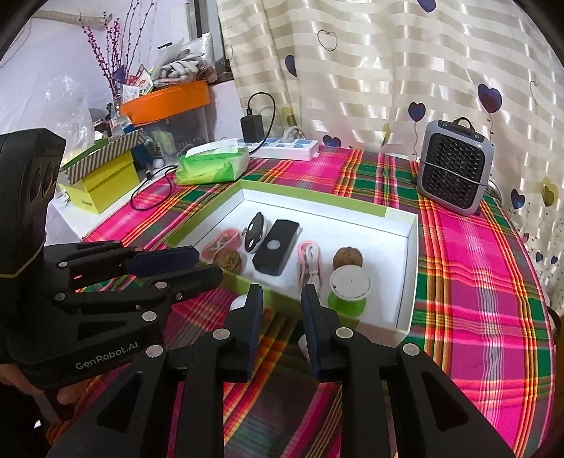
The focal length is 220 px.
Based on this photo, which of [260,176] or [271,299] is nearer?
[271,299]

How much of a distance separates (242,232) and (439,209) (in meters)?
0.299

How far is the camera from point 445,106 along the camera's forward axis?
31.4cm

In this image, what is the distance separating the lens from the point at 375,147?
0.466m

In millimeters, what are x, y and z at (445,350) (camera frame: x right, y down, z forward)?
(140, 102, 128)

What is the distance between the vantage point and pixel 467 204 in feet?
0.801

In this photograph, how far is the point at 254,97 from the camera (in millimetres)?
498

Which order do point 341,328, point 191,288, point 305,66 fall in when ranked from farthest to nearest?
1. point 305,66
2. point 191,288
3. point 341,328

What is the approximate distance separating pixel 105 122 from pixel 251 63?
2.529 ft

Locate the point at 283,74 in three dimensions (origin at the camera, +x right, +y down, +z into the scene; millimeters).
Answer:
(5, -371, 434)

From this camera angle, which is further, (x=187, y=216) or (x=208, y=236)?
(x=187, y=216)

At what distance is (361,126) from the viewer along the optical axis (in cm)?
44.7

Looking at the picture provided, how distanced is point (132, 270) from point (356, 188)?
0.327 metres

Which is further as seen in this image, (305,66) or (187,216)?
(305,66)

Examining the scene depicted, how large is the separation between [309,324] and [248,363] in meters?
0.035

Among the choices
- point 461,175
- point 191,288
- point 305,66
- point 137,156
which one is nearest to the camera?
point 191,288

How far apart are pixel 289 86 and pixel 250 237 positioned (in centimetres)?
41.7

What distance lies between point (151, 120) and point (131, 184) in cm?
17.2

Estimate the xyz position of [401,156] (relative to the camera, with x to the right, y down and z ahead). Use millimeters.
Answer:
(282, -175, 449)

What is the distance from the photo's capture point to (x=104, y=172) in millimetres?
366

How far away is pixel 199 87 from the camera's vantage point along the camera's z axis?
48.4cm

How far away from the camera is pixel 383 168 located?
0.405 meters

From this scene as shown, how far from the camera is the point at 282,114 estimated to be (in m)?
0.500
